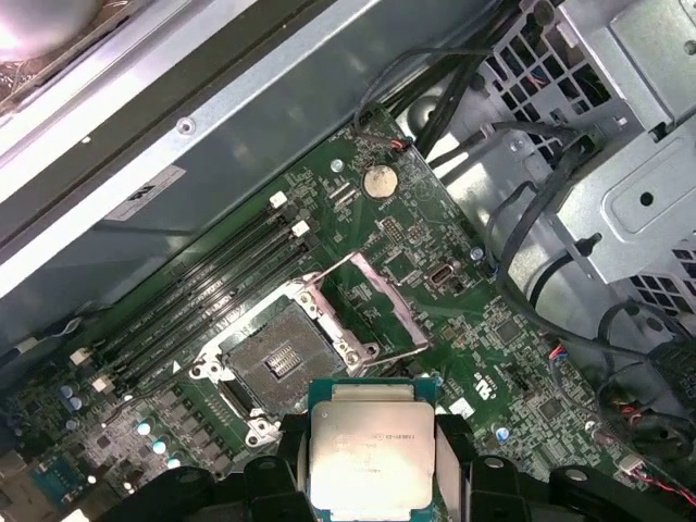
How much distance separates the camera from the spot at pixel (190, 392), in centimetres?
roughly 27 centimetres
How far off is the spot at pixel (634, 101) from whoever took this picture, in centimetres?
roughly 18 centimetres
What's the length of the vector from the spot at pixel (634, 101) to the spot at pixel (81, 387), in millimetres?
roughly 338 millimetres
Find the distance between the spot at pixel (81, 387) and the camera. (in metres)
roughly 0.27 metres
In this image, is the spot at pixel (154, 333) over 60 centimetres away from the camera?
no
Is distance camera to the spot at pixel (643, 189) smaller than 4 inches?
no
